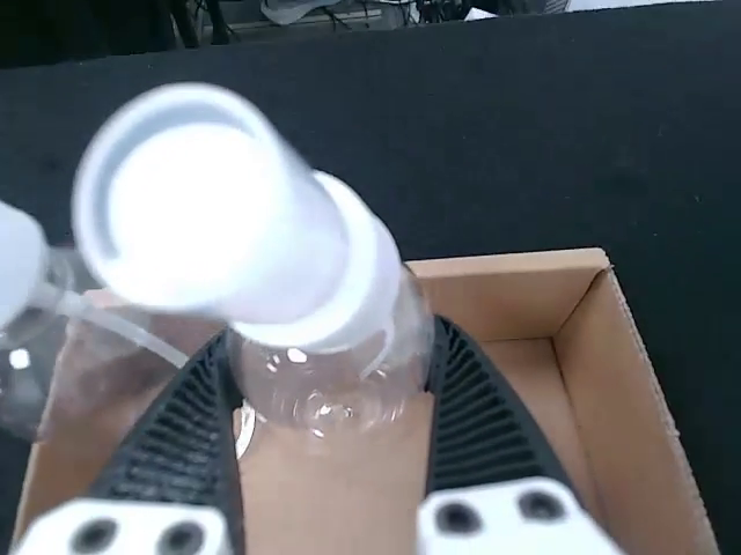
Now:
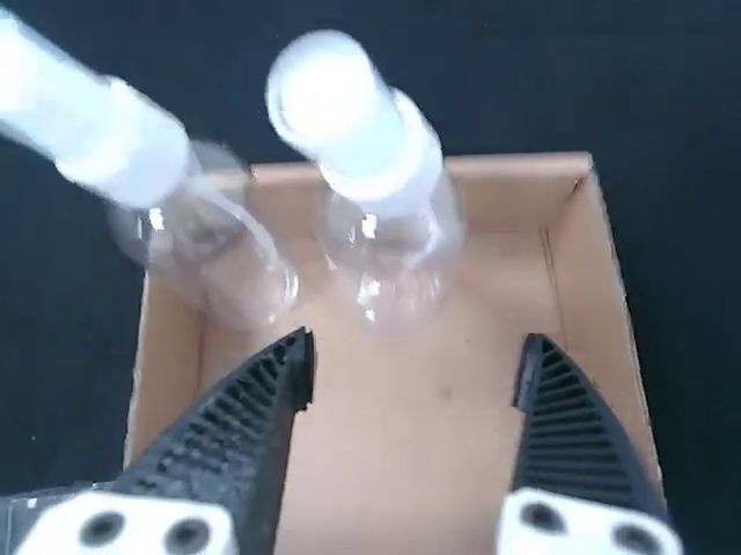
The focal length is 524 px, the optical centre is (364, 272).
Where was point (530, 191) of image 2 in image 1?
[530, 294]
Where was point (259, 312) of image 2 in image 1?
hidden
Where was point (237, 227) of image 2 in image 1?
[146, 356]
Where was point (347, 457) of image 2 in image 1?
out of view
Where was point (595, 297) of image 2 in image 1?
[626, 428]
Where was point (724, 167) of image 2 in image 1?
out of view
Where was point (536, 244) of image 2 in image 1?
[542, 356]
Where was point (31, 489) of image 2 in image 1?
out of view
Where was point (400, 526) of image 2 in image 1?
out of view
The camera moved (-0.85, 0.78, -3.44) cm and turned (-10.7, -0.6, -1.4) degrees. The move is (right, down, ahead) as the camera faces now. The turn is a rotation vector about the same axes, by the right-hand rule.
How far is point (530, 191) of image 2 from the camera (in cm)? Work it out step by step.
Match in image 1: (530, 294)
Lens distortion: small
Without the rotation = (530, 294) rotated by (10.7, 0.6, 1.4) degrees = (538, 200)
Shift in y = 200 − 191 = 9 px, too small to triangulate
Depth by eye ≈ 19.3 cm
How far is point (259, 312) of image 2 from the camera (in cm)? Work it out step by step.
Match in image 1: hidden, so can't triangulate
Depth by eye ≈ 19.6 cm
